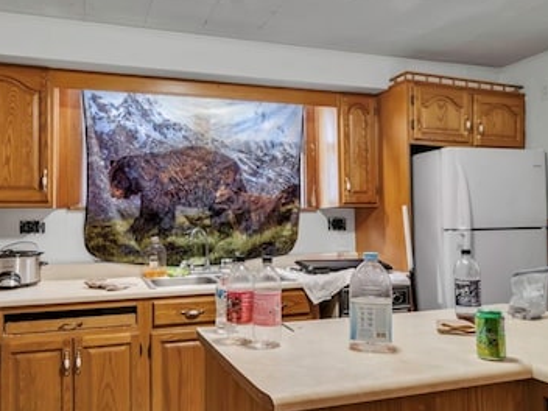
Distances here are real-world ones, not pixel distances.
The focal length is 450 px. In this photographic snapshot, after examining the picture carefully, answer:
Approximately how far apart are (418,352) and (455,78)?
2582 millimetres

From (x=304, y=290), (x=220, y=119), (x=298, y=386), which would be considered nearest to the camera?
(x=298, y=386)

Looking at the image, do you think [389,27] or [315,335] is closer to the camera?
[315,335]

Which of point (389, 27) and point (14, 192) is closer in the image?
point (14, 192)

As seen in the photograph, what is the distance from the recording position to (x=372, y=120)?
3.44 m

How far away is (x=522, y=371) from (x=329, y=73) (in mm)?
2417

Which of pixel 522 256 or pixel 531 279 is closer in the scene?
pixel 531 279

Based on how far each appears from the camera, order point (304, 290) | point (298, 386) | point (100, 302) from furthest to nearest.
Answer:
point (304, 290), point (100, 302), point (298, 386)

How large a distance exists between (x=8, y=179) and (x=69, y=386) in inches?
46.9

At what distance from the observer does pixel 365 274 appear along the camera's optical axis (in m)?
1.41

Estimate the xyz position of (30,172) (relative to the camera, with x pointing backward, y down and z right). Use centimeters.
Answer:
(-242, -19, -140)

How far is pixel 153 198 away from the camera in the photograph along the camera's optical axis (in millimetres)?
2920

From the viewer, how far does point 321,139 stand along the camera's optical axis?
11.3ft

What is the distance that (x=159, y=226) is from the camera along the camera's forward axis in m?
2.94

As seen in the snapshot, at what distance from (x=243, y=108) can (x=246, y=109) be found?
0.09ft

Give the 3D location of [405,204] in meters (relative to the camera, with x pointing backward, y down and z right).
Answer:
(-3.19, 0.00, 0.87)

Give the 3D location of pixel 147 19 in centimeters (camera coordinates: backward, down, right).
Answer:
(-258, -108, -75)

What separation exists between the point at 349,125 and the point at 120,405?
7.85ft

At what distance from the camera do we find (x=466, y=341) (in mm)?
1405

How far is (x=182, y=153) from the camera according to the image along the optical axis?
3027 millimetres

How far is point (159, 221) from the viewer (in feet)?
9.65

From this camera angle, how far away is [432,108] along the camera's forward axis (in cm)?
323

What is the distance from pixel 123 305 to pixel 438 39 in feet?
8.56
